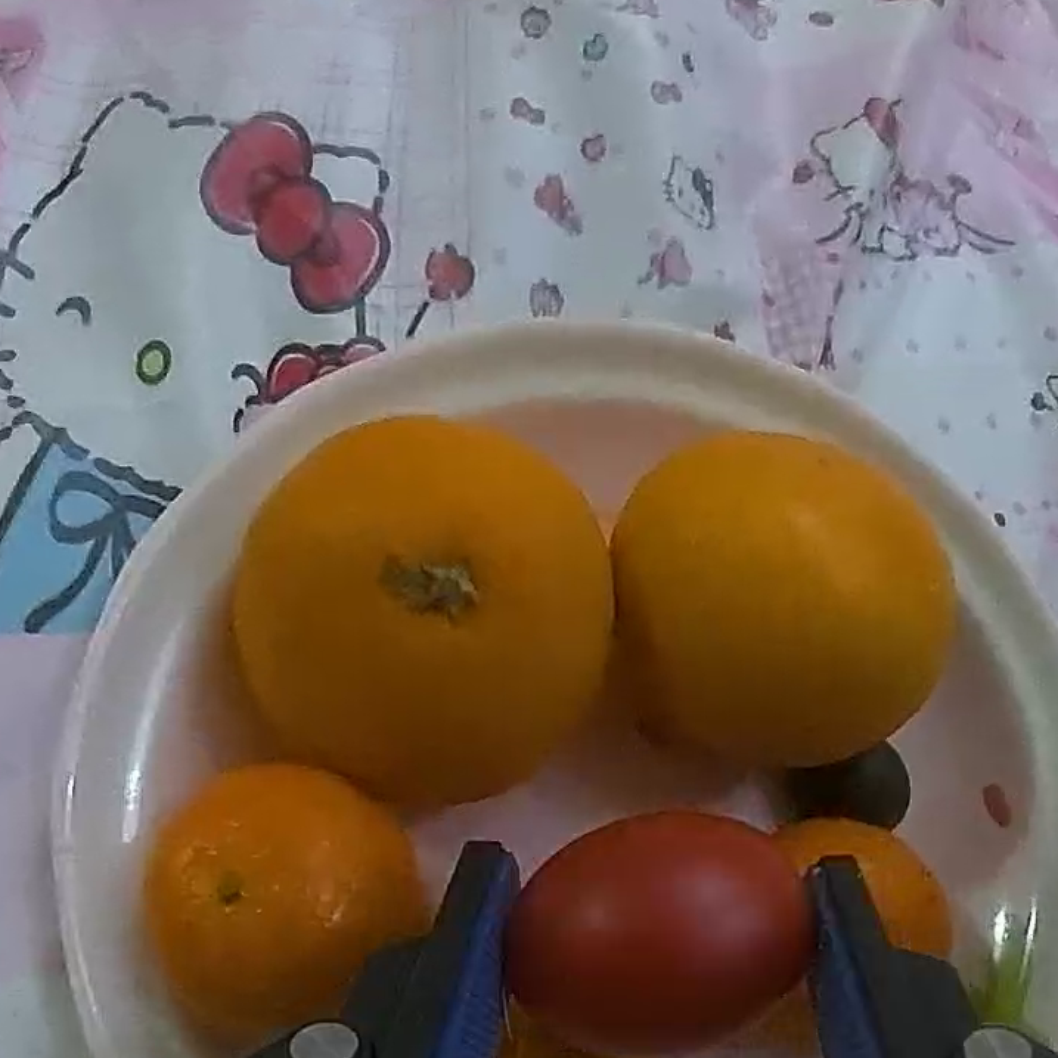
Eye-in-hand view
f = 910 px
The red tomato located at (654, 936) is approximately 38 millimeters in width.
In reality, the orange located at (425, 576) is 57 millimeters wide.
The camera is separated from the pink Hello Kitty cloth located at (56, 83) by 155 millimeters.
